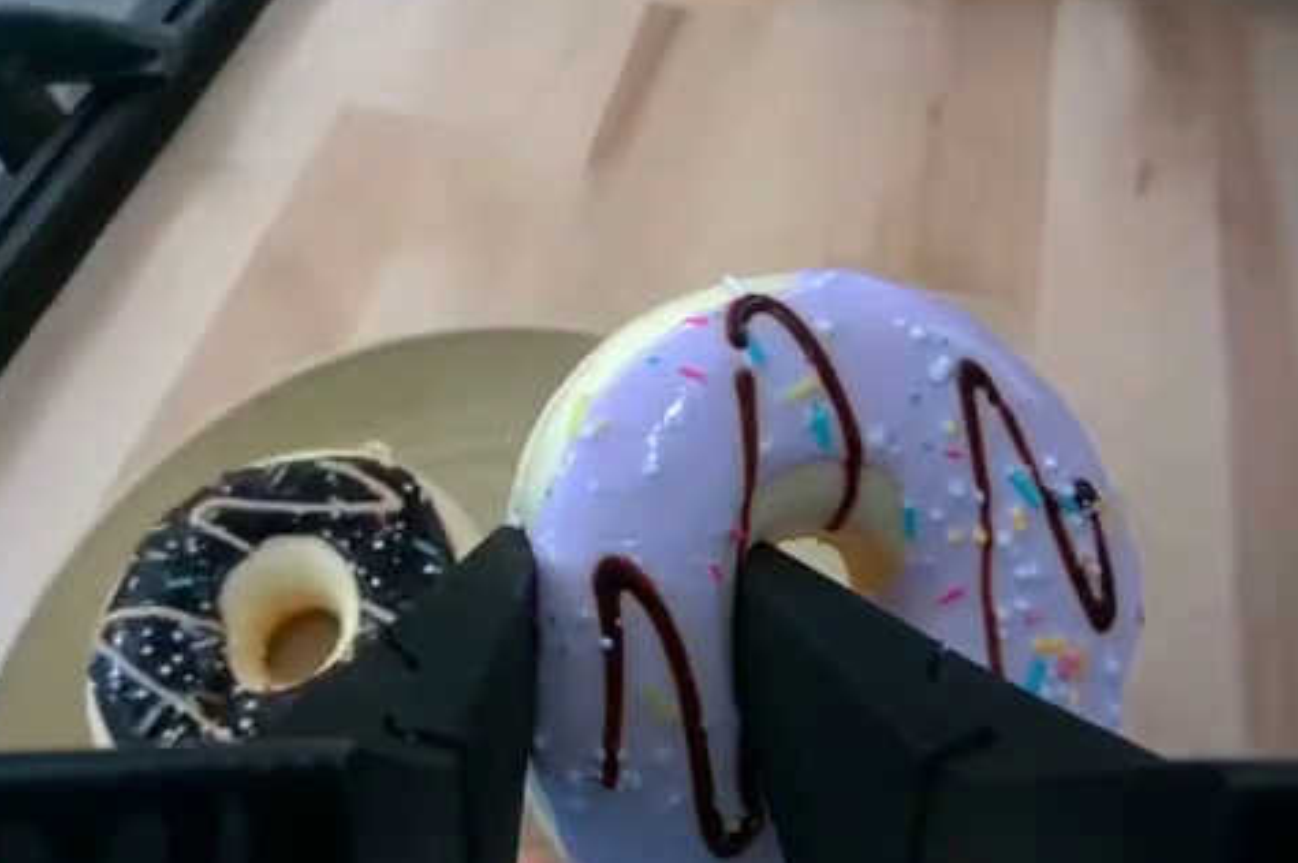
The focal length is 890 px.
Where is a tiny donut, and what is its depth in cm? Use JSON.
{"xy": [296, 555], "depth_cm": 17.7}
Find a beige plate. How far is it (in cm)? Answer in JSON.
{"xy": [435, 394], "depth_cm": 20.2}
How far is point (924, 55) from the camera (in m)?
0.282
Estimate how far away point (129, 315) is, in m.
0.260
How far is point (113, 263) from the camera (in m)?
0.271
